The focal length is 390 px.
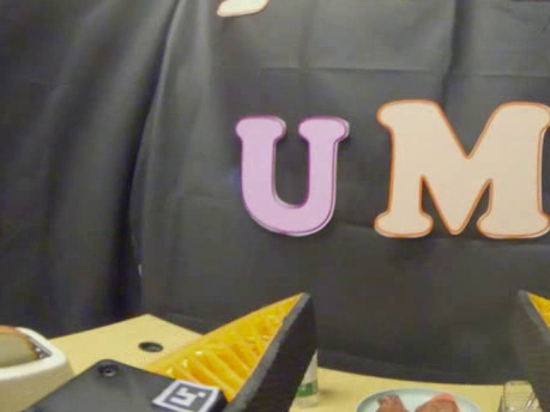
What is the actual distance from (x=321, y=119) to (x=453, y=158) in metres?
0.317

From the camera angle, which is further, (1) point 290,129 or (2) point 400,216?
(1) point 290,129

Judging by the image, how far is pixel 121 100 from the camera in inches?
43.36

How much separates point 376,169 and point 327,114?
188 millimetres

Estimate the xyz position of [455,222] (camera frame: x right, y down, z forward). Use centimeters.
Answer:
(34.7, 4.3, 70.8)

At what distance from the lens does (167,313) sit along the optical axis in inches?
42.90

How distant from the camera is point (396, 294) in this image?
0.782m

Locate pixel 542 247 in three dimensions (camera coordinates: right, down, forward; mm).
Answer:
(497, 110, 625)

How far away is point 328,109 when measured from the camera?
85.9 centimetres

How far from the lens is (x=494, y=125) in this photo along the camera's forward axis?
2.174 feet

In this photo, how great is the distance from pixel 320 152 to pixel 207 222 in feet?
1.234

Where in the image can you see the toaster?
(4, 368)

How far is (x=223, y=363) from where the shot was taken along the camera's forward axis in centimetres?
10.7

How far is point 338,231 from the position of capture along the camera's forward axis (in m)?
0.845

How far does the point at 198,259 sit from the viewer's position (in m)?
1.049

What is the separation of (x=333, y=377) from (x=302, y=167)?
0.523 metres

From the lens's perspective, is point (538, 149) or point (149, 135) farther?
point (149, 135)
